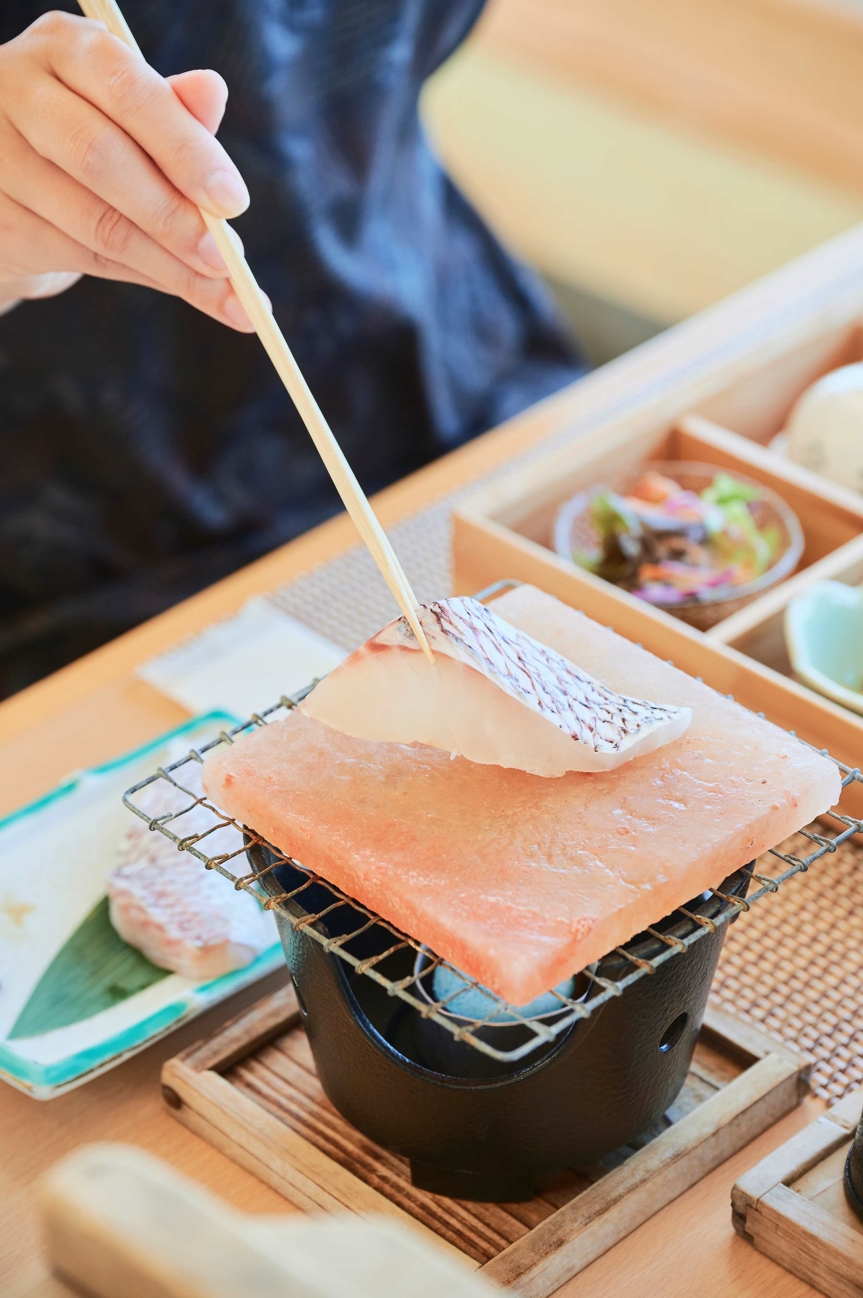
| the white fish fillet at (x=488, y=699) width (real) | 1.6 inches |
| the white fish fillet at (x=488, y=699) estimated length | 4.0 inches |
| closest between the small glass dish at (x=689, y=481) and the white fish fillet at (x=488, y=699) | the white fish fillet |
